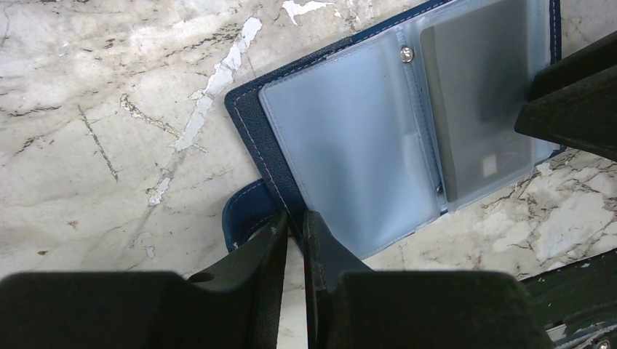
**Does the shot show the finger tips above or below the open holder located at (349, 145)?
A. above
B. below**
B. below

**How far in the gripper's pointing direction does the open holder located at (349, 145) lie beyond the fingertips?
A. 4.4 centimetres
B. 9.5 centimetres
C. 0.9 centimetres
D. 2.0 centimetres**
D. 2.0 centimetres

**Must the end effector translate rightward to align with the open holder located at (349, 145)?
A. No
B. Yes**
B. Yes

